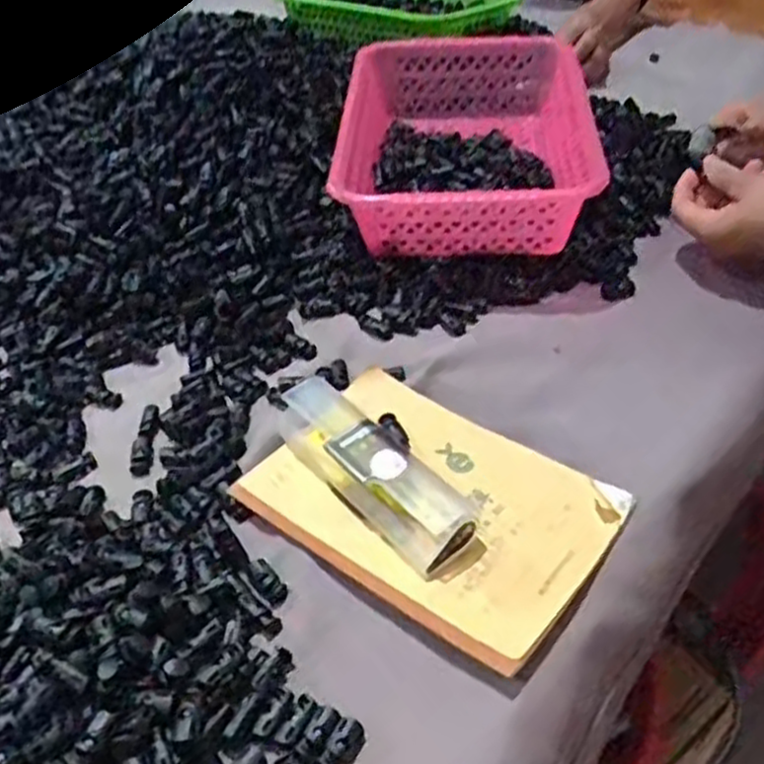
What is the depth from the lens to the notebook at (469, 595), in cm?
48.4
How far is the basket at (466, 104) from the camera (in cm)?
70.5
